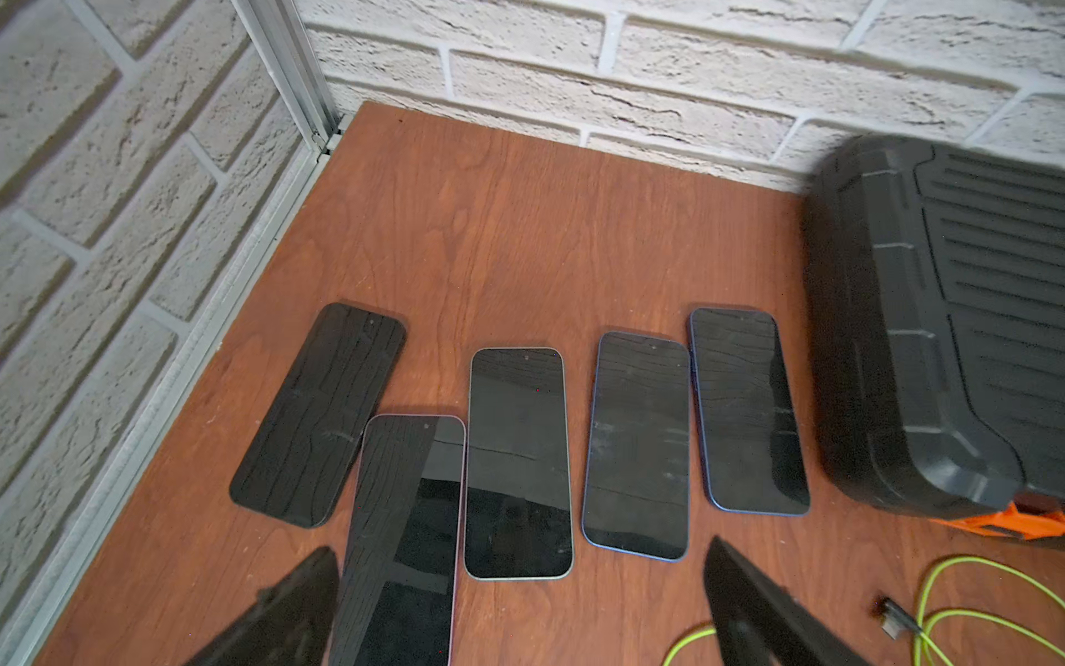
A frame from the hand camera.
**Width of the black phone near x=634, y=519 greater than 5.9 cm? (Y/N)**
Y

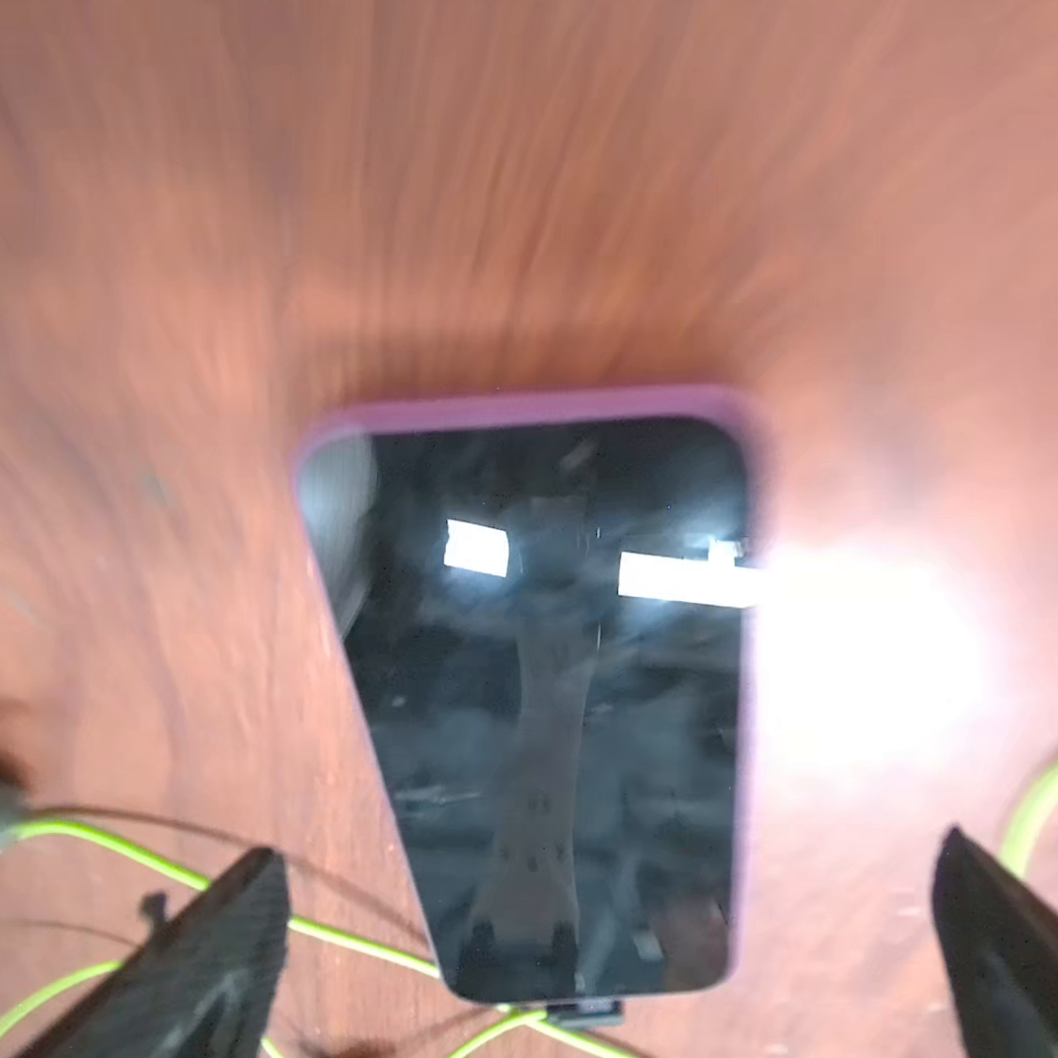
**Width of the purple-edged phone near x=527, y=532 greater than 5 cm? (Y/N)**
Y

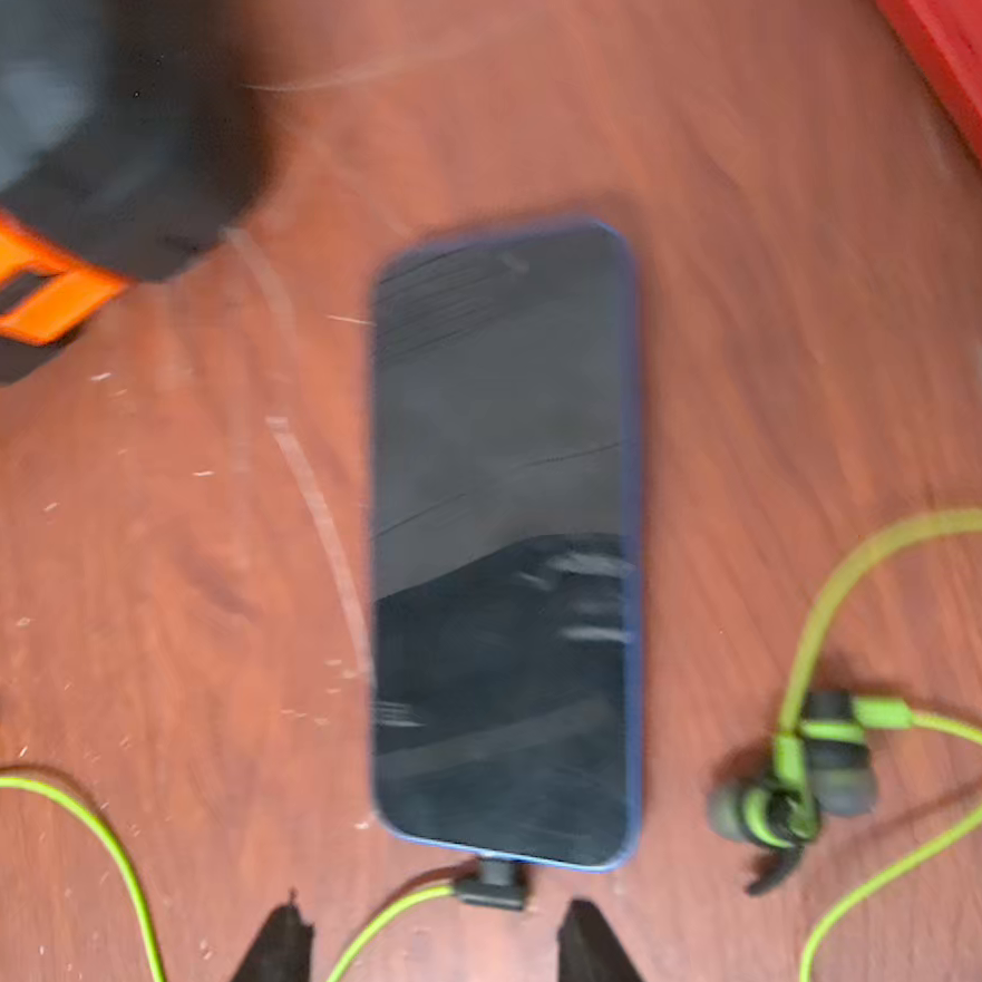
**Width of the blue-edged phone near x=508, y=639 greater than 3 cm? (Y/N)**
Y

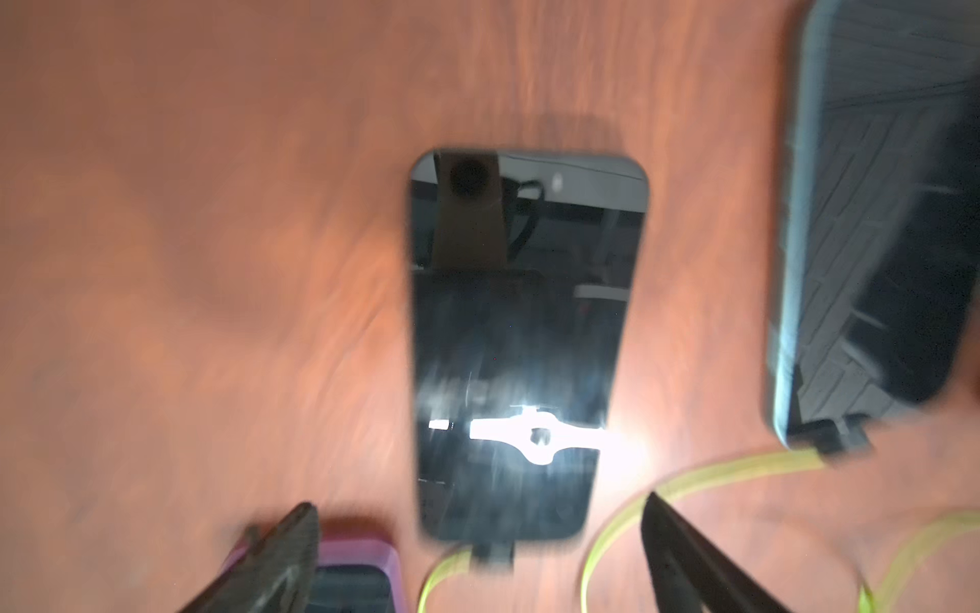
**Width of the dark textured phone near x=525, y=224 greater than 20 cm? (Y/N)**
N

